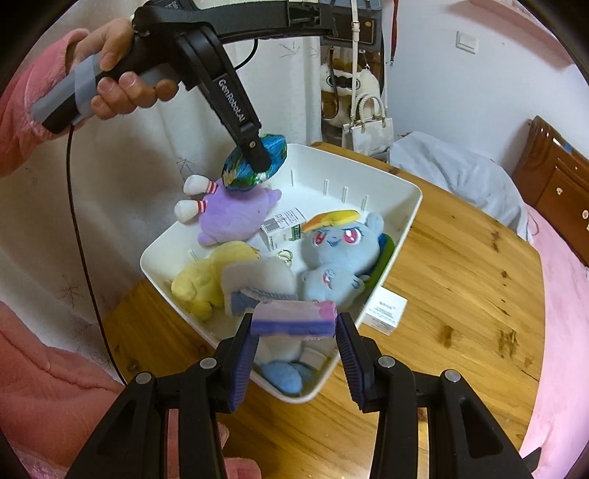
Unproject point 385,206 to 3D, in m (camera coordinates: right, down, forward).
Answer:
(0.137, -0.082, 0.333)

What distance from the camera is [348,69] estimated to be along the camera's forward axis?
0.525m

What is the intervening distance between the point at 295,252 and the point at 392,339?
0.175m

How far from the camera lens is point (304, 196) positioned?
394 millimetres

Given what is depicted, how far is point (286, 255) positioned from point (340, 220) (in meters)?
0.099

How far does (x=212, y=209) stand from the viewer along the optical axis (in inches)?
9.77

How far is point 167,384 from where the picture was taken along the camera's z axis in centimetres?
6.4

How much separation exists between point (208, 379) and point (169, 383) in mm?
17

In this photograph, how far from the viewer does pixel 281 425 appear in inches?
7.55

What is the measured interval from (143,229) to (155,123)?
0.192m

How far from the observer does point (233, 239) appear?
0.892 feet

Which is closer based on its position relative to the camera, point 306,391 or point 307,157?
point 306,391

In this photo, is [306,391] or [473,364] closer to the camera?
[306,391]

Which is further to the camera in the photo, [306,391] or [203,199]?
[203,199]

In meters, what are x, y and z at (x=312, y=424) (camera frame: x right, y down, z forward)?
(0.015, 0.173, 0.191)

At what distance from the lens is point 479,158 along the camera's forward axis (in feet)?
1.780

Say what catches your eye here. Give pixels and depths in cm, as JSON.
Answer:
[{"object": "purple plush", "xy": [236, 214], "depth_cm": 25.6}, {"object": "small carton", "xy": [284, 228], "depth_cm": 30.6}, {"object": "small white box", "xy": [387, 310], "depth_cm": 23.3}, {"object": "grey cloth", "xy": [453, 173], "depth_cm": 55.5}, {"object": "round wooden table", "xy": [460, 295], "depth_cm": 26.8}, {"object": "pink-and-purple tissue packet", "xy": [295, 313], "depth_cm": 10.7}]

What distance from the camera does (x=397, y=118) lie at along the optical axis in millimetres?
788
